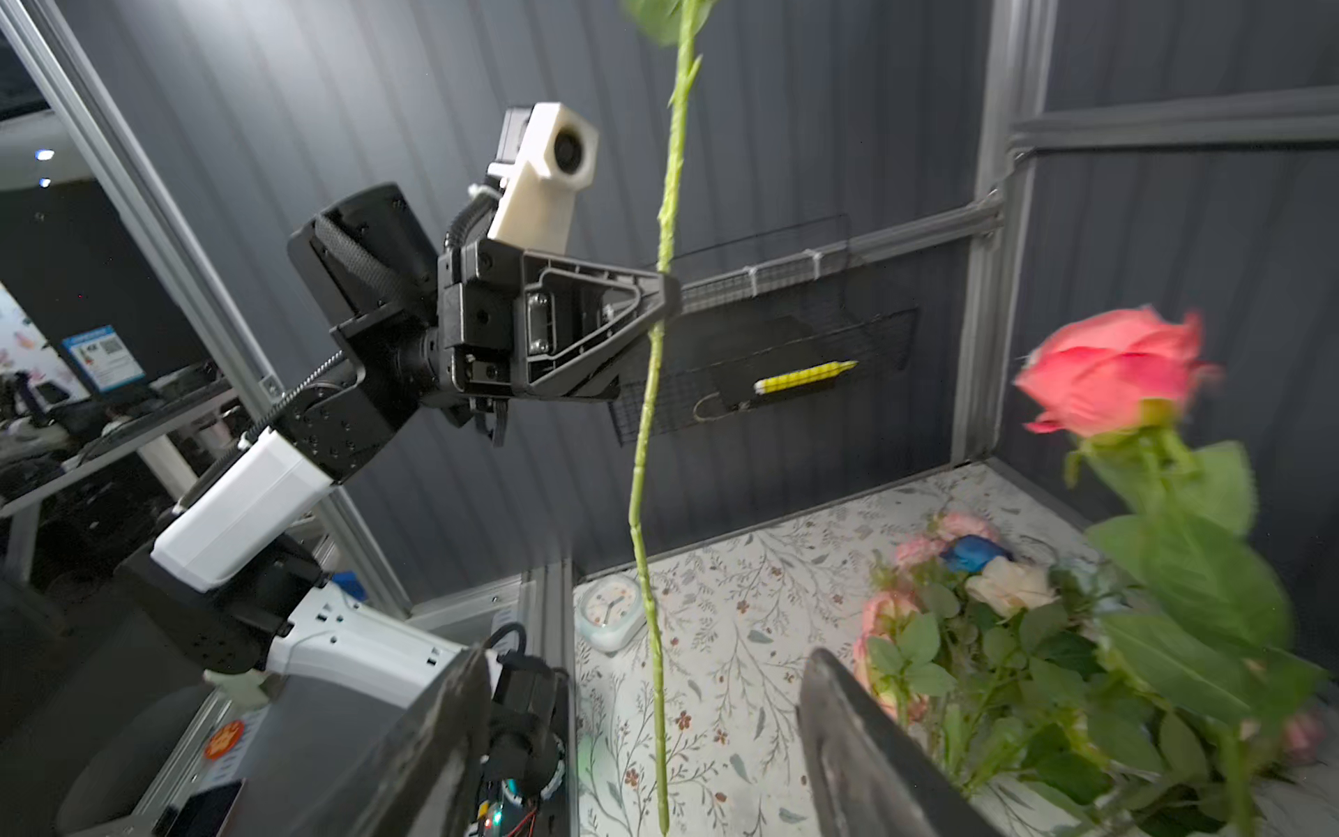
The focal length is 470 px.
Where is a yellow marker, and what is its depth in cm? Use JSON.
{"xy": [806, 376], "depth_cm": 55.1}
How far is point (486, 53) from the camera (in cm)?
51.1
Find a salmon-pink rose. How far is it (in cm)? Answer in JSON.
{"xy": [1118, 358], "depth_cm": 22.1}
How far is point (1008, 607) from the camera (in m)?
0.483
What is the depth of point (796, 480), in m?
0.815
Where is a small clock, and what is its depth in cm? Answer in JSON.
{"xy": [611, 617], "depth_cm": 65.0}
